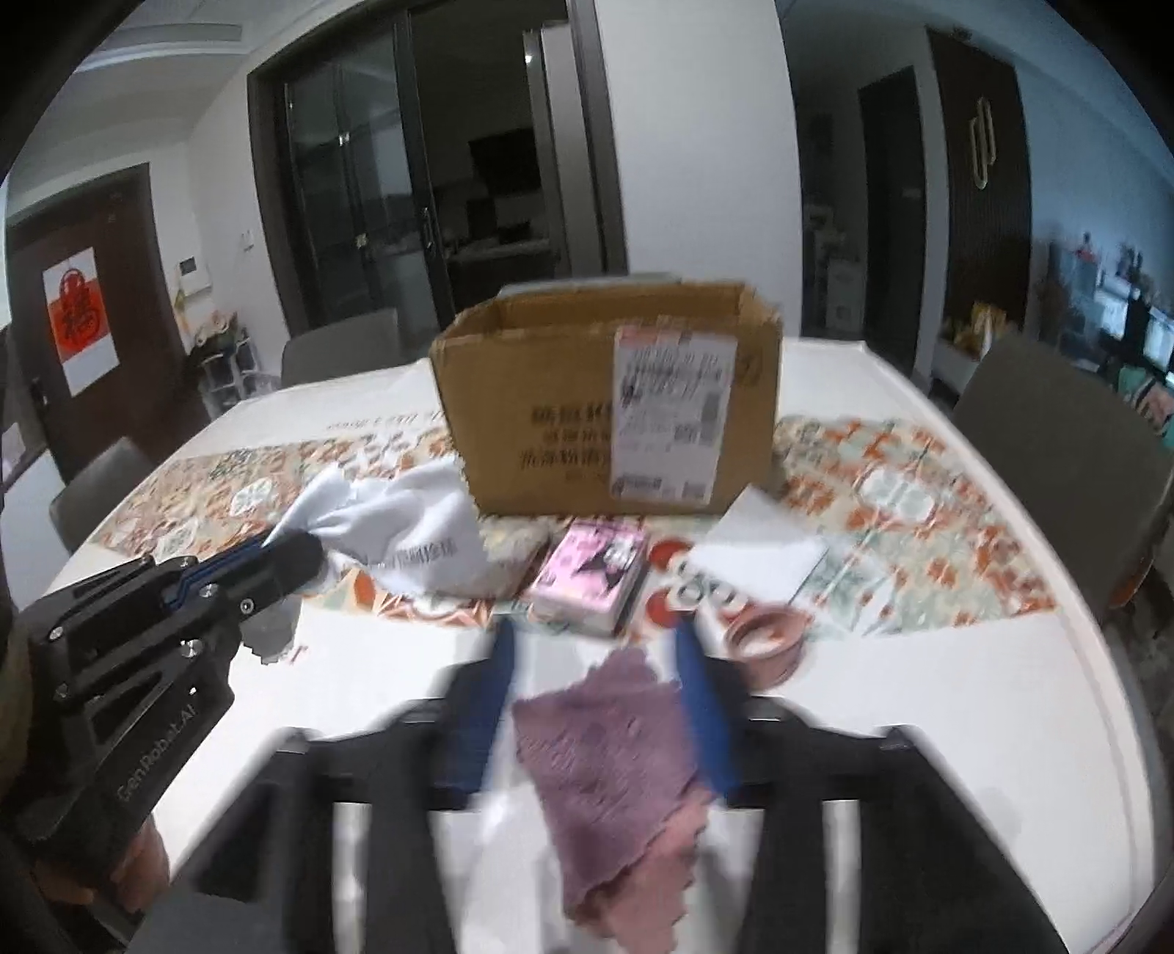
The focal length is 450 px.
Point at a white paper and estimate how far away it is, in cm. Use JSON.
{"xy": [670, 392], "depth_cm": 27.5}
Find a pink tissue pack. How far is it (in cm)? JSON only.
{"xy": [585, 581], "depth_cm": 25.7}
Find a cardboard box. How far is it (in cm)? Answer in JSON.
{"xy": [523, 369], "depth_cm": 27.8}
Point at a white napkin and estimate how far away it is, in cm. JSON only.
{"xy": [409, 528], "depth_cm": 15.1}
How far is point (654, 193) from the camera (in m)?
1.176
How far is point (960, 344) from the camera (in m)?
1.618
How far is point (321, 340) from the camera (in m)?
0.841
